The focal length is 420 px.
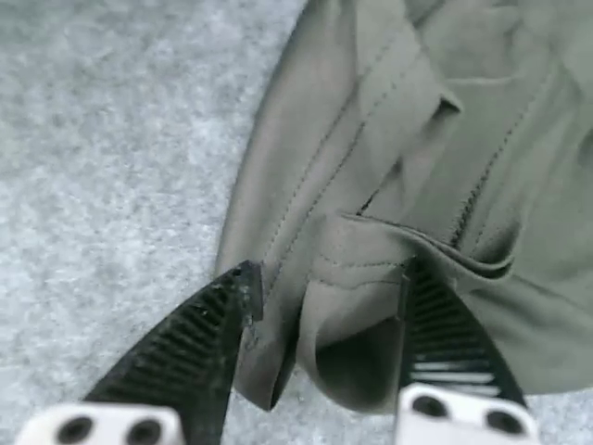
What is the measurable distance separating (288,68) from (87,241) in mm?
78

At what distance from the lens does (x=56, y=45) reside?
10.8 centimetres

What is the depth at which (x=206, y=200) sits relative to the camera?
0.415ft

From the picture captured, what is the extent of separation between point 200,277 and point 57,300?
0.146 ft

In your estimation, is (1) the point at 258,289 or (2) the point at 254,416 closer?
(1) the point at 258,289

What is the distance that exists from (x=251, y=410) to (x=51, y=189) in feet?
0.34

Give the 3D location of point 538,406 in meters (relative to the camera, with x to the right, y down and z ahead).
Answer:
(0.105, 0.081, 0.179)

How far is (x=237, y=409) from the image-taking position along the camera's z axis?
0.16m

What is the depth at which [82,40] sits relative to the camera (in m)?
0.11

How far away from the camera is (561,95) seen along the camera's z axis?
0.12m

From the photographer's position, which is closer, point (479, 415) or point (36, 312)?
point (479, 415)

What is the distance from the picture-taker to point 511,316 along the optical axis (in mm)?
133

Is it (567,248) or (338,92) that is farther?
(567,248)

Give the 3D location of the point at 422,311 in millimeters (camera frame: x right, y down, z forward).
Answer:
(32, 23, 102)

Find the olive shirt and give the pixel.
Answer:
(408, 168)

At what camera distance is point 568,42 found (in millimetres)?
114

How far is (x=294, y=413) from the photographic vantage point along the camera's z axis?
0.16 m

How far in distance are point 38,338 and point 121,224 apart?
0.05m
